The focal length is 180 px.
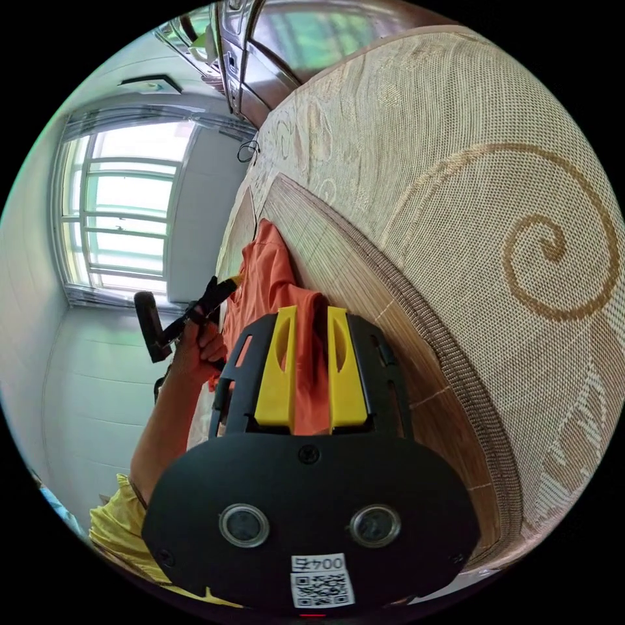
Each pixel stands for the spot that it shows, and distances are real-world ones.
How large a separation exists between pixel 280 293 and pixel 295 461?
206 millimetres

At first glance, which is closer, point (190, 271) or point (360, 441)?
point (360, 441)

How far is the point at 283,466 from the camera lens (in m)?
0.04

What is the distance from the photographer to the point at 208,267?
2.23 metres

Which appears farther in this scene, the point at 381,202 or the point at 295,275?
the point at 295,275

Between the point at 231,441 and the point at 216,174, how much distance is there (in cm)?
229.4

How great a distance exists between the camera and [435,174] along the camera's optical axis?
75mm

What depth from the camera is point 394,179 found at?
108 mm

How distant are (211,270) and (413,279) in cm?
272.3

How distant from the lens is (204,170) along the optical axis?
51.75 inches

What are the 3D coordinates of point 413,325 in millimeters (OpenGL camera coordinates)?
(68, -6, -114)

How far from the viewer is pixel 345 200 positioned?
17.9 cm

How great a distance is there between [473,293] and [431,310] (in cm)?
3.0

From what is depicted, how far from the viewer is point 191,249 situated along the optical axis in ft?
6.35

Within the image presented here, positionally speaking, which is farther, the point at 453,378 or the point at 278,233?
the point at 278,233

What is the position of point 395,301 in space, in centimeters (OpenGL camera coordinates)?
(6.0, 1.2, -12.7)

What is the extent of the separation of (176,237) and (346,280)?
255.9 cm

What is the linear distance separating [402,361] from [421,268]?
66 mm

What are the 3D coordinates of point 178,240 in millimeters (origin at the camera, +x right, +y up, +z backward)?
(-1728, 976, -1791)

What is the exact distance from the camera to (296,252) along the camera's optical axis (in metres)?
0.28

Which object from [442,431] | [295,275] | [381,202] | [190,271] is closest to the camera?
[442,431]

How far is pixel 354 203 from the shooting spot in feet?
0.54

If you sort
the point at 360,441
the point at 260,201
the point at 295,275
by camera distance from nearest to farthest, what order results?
the point at 360,441 → the point at 295,275 → the point at 260,201
